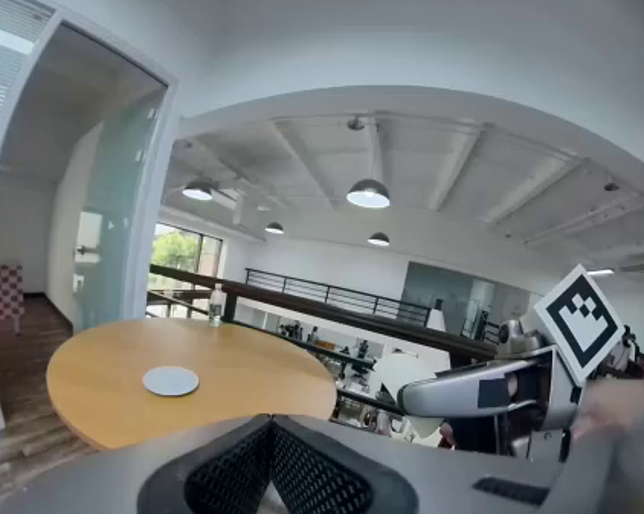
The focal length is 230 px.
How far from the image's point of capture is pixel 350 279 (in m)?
6.491

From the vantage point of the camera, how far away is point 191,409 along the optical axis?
394 mm

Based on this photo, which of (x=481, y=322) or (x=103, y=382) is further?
(x=481, y=322)

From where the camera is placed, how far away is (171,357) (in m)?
0.601

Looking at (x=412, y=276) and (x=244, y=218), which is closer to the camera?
(x=244, y=218)

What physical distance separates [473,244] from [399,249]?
2048 millimetres

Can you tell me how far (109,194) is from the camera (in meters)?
1.310

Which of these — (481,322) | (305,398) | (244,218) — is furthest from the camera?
(481,322)

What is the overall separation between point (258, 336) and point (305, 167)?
4253 mm

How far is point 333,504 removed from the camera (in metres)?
0.050

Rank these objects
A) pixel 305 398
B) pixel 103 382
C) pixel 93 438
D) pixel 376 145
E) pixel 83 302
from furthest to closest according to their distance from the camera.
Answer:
1. pixel 376 145
2. pixel 83 302
3. pixel 305 398
4. pixel 103 382
5. pixel 93 438

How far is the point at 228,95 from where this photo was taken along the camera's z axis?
1.380m

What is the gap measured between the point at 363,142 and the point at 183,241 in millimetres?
4716

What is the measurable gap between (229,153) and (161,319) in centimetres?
438.2

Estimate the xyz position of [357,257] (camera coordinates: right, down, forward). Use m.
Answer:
(0.990, -0.008, 6.523)

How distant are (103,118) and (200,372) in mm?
3170

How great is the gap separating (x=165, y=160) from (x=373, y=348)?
229.27 inches

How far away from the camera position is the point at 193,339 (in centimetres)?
80.9

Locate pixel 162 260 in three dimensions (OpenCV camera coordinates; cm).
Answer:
(-377.7, -5.4, 471.4)

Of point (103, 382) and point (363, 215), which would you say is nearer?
point (103, 382)

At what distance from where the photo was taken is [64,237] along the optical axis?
178.5 centimetres

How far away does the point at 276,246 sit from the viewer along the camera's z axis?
6.849 metres

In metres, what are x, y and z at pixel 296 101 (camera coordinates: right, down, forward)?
(-0.116, -0.970, 1.344)
